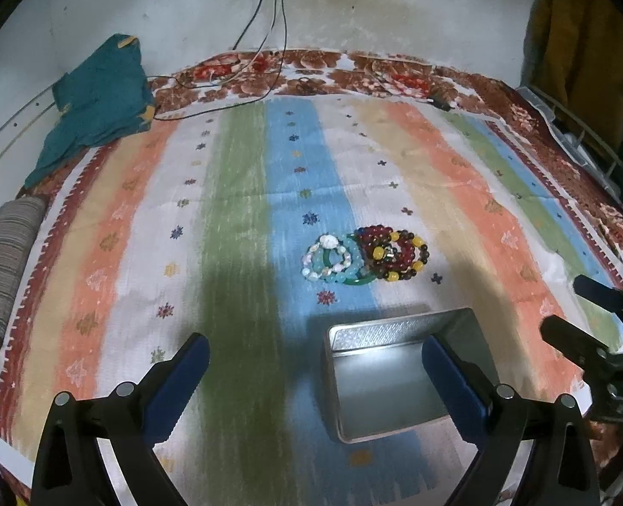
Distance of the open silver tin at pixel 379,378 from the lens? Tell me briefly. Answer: The camera is separated from the open silver tin at pixel 379,378 by 22.6 cm.
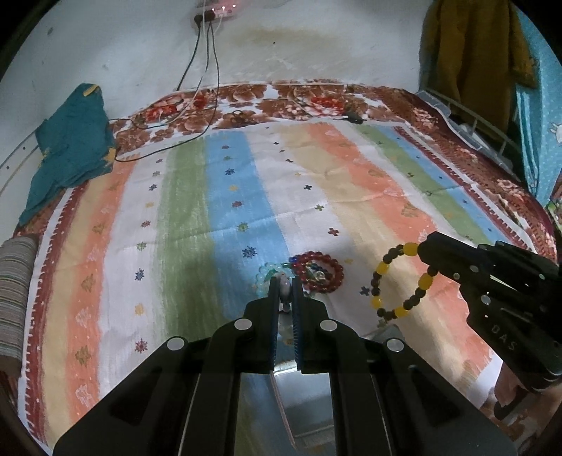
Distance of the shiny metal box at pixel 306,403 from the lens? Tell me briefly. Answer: The camera is separated from the shiny metal box at pixel 306,403 by 18.7 cm.
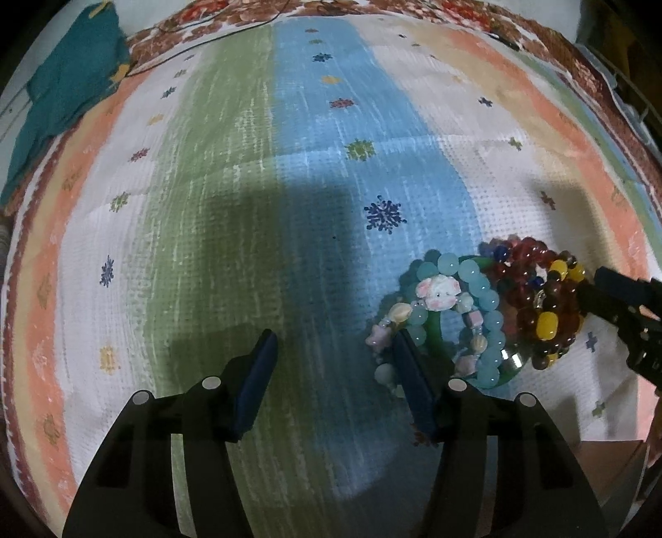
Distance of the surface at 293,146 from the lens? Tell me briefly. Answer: The camera is separated from the surface at 293,146 by 15.7 cm.
